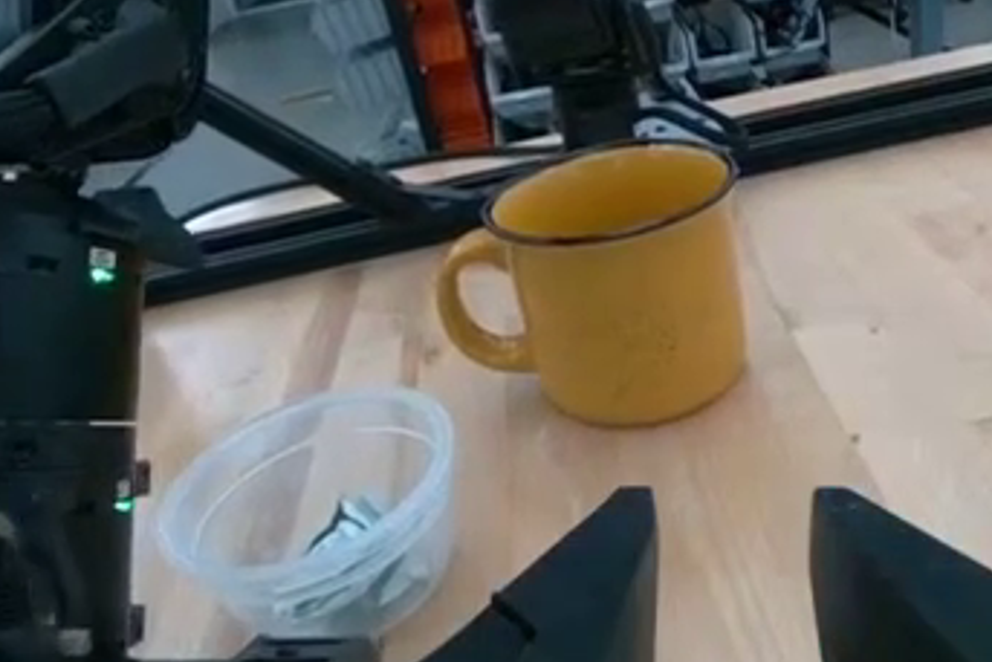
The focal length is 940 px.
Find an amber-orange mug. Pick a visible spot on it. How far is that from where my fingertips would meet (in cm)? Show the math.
Where the fingertips would meet: pixel (730, 529), depth ≈ 10.9 cm
Amber-orange mug: pixel (611, 270), depth ≈ 36.5 cm
Ahead = object depth − fingertip depth = 36.5 − 10.9 = 25.6 cm
Right of the fingertips ≈ -2.1 cm
Down from the fingertips ≈ -5.7 cm
Total distance = √(ahead² + right² + down²) = √(25.6² + (-2.1)² + (-5.7)²) = 26.3 cm
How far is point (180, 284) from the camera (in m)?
0.626
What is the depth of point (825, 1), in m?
2.148
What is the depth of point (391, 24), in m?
2.508
